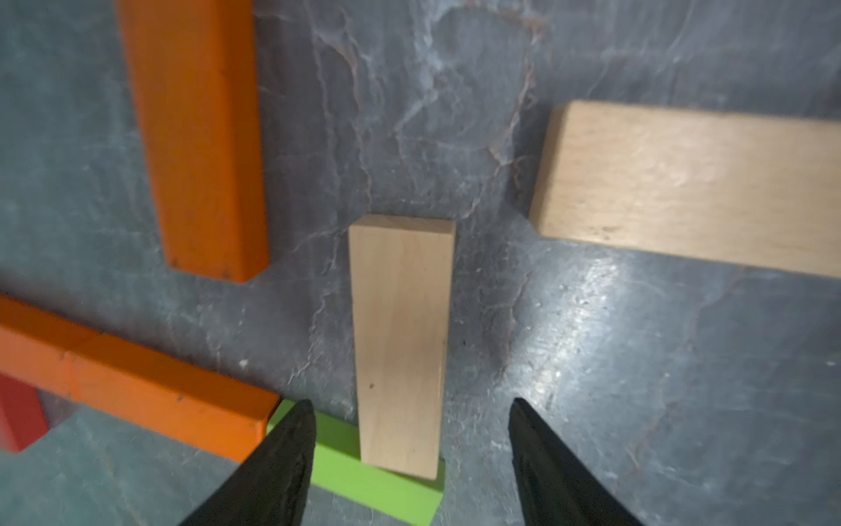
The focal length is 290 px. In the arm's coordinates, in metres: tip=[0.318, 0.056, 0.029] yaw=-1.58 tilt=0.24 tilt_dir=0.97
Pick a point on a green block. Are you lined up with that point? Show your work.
Green block: pixel (407, 497)
Going straight down, the gripper lands at: (419, 406)
Error right in the image: about -0.005 m
Error up in the image: about -0.049 m
Image right, in the arm's axes = (cos(yaw), sin(yaw)) = (cos(-1.58), sin(-1.58)) = (-0.009, -1.000)
Image up, in the arm's axes = (-sin(yaw), cos(yaw)) = (1.000, -0.009)
Move = error right * image right + error up * image up = -0.005 * (-0.009, -1.000) + (-0.049) * (1.000, -0.009) = (-0.049, 0.005) m
New position = tip + move = (0.318, 0.056) + (-0.049, 0.005) = (0.269, 0.061) m
Distance to move = sqrt((-0.049)^2 + 0.005^2) = 0.049 m
Lined up (within 0.02 m)? 0.049 >= 0.02, so no
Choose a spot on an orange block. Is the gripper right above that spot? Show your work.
Orange block: pixel (188, 40)
Going straight down, the gripper lands at: (419, 406)
Error right in the image: about -0.061 m
Error up in the image: about 0.103 m
Image right, in the arm's axes = (cos(yaw), sin(yaw)) = (cos(-1.58), sin(-1.58)) = (-0.009, -1.000)
Image up, in the arm's axes = (-sin(yaw), cos(yaw)) = (1.000, -0.009)
Move = error right * image right + error up * image up = -0.061 * (-0.009, -1.000) + 0.103 * (1.000, -0.009) = (0.104, 0.060) m
New position = tip + move = (0.318, 0.056) + (0.104, 0.060) = (0.422, 0.116) m
Distance to move = sqrt(0.104^2 + 0.060^2) = 0.120 m
Lined up (within 0.02 m)? 0.120 >= 0.02, so no
